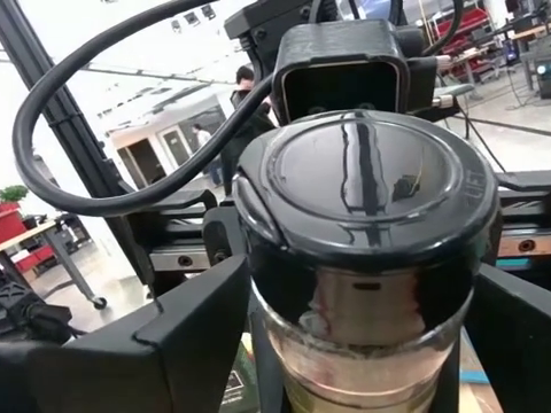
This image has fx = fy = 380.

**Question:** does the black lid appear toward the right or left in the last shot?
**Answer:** right

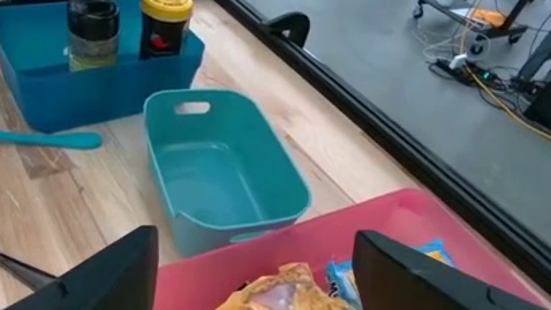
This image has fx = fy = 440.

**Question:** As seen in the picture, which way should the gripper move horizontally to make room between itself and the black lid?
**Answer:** right

